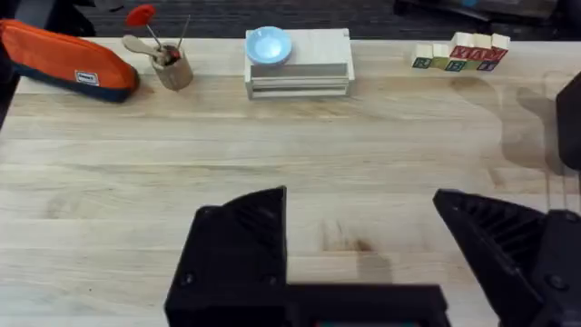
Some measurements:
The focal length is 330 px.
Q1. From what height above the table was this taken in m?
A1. 0.508m

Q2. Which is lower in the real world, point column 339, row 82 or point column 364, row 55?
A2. point column 364, row 55

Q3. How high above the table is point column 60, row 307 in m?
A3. 0.000m

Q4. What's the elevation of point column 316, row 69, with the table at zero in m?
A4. 0.047m

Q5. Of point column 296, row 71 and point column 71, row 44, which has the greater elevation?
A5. point column 71, row 44

